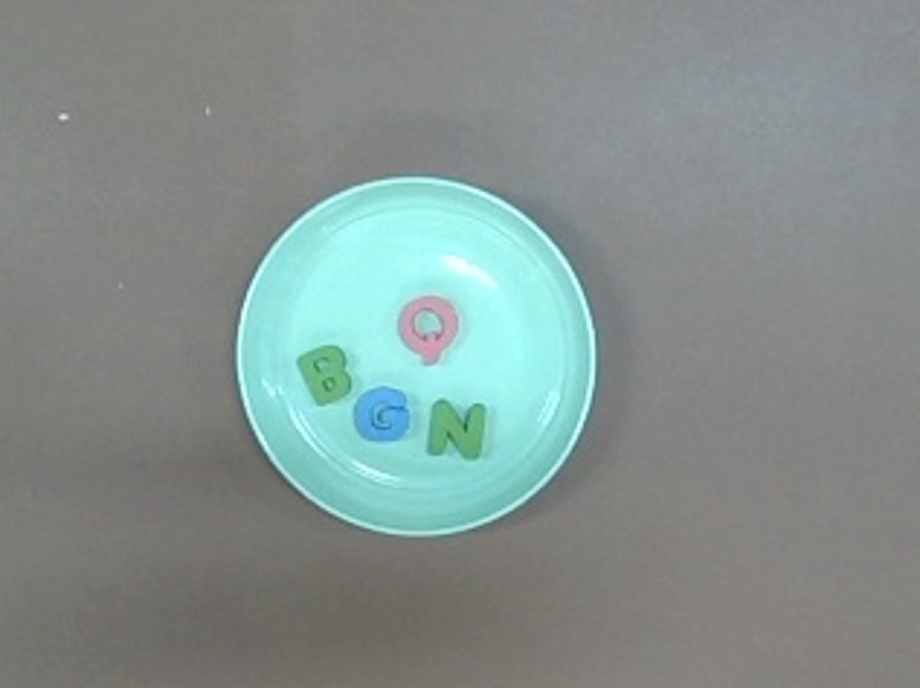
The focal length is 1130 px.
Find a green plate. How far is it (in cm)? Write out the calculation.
Pixel: (558, 297)
Opposite edges: (236, 358), (596, 358)
Apparent span = 596 − 236 = 360 px
Real span ≈ 19.9 cm
Distance = focal length × real span ÷ apparent span = 1130 × 19.9 ÷ 360 = 62.5 cm
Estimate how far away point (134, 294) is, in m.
0.640
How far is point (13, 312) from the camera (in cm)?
64.3
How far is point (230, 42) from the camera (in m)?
0.616
